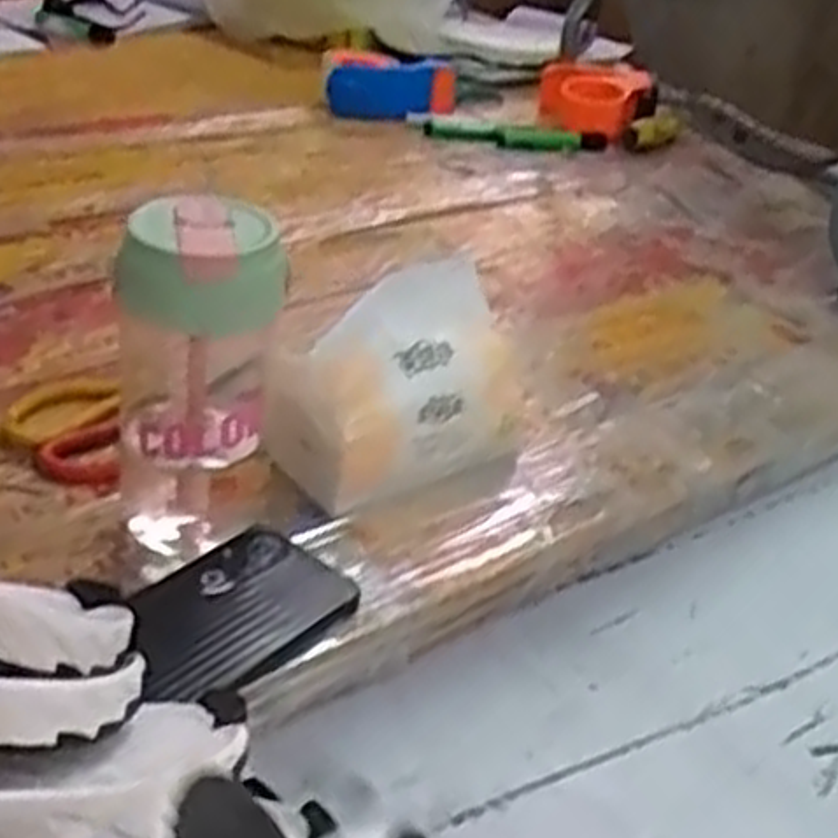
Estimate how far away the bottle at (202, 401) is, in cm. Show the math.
Edges: (200, 193), (200, 554)
Real size ~ 19.6 cm
Size in the image = 554 - 193 = 361 px
Focal length ~ 1240 px
Depth = focal length * real size / size in the image = 1240 * 19.6 / 361 = 67.3 cm
